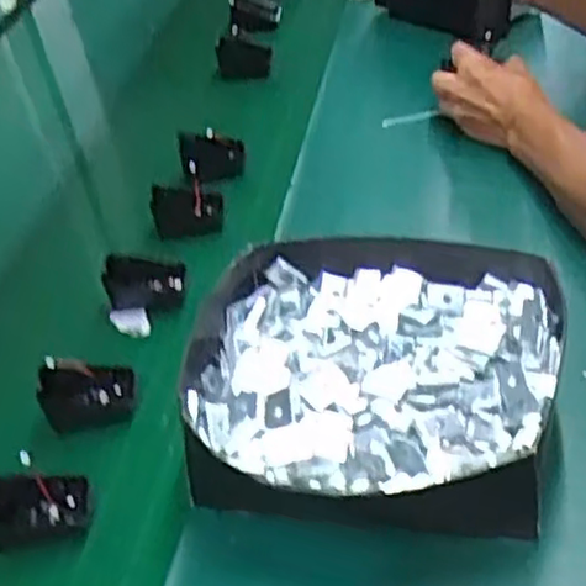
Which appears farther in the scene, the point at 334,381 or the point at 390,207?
the point at 390,207

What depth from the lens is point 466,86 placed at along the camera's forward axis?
840 mm

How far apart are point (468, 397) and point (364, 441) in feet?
0.237

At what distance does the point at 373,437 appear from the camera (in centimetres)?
50.8

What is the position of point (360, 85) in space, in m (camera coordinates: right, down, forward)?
(0.084, -0.248, 1.042)

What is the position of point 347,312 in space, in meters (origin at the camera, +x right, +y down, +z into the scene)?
(0.041, 0.015, 0.621)

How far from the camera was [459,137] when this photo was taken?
87.3 cm

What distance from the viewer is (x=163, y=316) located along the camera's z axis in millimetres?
750

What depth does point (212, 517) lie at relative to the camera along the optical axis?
534mm

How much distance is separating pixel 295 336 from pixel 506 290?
15.5 centimetres

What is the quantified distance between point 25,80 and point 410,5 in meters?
0.704

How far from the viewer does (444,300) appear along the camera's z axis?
59.3 cm

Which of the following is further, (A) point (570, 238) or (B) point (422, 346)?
(A) point (570, 238)

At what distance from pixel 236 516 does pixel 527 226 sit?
376 millimetres

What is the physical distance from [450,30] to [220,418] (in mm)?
731

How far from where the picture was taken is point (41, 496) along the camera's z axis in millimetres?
564

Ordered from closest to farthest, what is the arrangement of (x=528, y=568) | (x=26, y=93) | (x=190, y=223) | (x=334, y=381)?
(x=528, y=568) → (x=334, y=381) → (x=190, y=223) → (x=26, y=93)

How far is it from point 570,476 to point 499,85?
16.76 inches

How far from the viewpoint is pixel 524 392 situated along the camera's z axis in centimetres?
51.1

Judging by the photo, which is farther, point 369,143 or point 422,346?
point 369,143

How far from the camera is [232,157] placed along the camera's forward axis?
0.909 meters

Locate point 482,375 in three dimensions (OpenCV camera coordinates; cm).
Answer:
(12.7, 5.5, 54.8)

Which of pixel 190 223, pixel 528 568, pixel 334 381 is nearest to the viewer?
pixel 528 568
